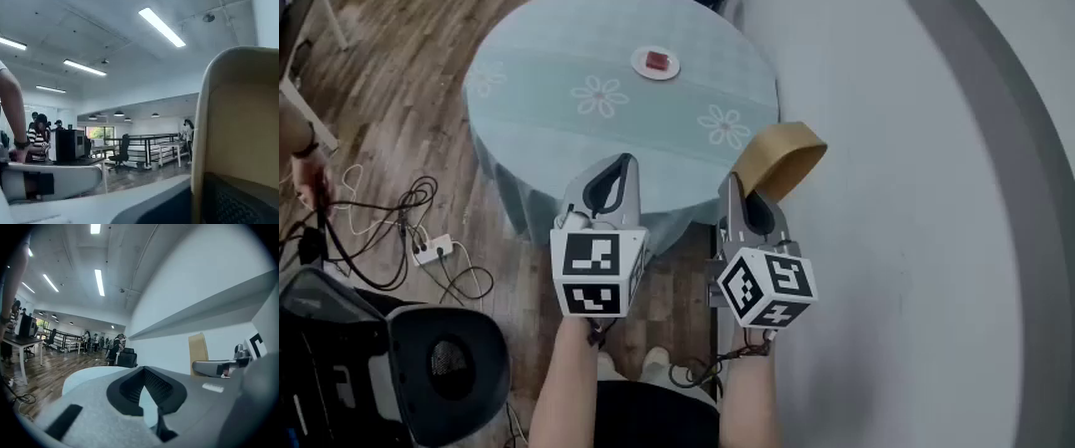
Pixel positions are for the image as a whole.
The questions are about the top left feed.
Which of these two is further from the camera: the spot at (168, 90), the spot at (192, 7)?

The spot at (168, 90)

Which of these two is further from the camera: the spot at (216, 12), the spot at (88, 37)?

The spot at (88, 37)

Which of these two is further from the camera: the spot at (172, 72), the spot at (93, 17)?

The spot at (172, 72)

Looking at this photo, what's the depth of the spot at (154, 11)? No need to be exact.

Approx. 2.0 m

